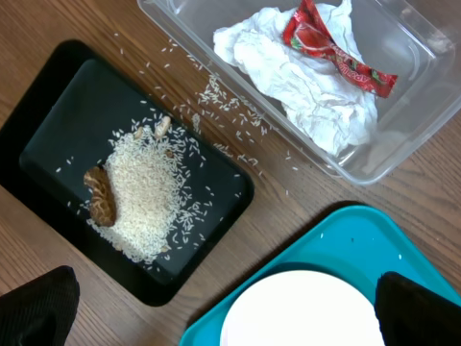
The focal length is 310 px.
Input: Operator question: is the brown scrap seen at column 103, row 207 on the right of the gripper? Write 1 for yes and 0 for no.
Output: 0
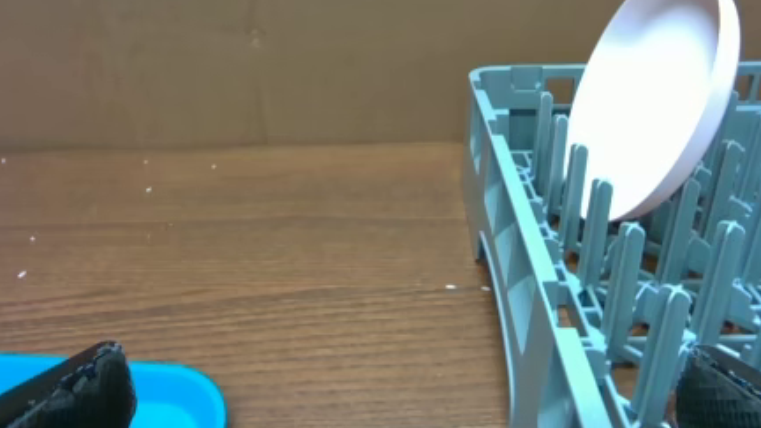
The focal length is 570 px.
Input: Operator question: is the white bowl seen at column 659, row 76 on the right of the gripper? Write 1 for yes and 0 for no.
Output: 1
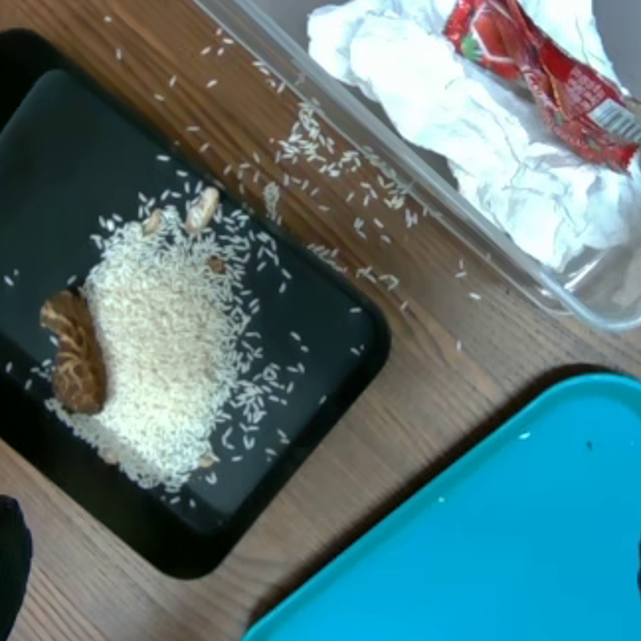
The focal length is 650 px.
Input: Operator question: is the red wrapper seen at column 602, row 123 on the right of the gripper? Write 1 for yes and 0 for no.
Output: 1
